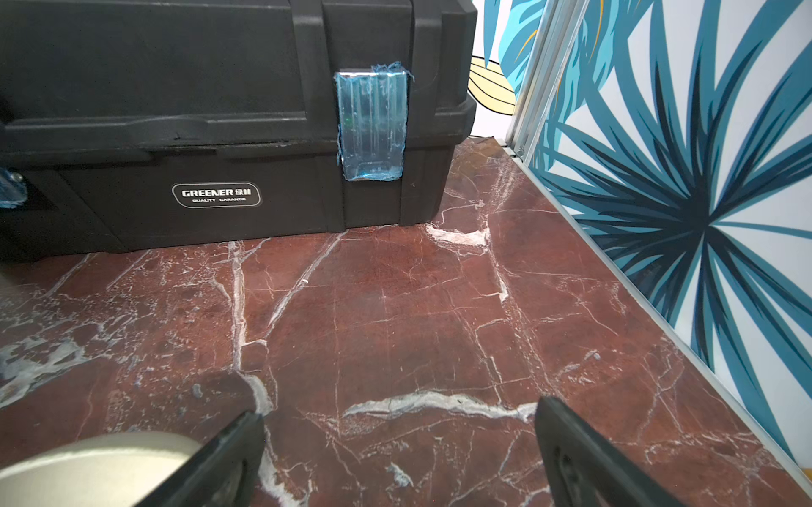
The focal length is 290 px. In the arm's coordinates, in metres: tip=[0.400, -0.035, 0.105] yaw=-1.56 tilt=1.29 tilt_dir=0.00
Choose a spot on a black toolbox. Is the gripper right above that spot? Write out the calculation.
Black toolbox: pixel (162, 102)
Going straight down, the gripper lands at: (393, 477)
Error right in the picture: about -0.147 m
Error up in the picture: about 0.147 m
Picture right, in the arm's axes = (cos(yaw), sin(yaw)) = (cos(-1.56), sin(-1.56)) = (0.011, -1.000)
Picture up, in the arm's axes = (-sin(yaw), cos(yaw)) = (1.000, 0.011)
Move = error right * picture right + error up * picture up = -0.147 * (0.011, -1.000) + 0.147 * (1.000, 0.011) = (0.145, 0.149) m
New position = tip + move = (0.400, -0.035) + (0.145, 0.149) = (0.545, 0.114) m
Distance to move = sqrt(0.145^2 + 0.149^2) = 0.208 m
Lined up (within 0.02 m)? 0.208 >= 0.02, so no
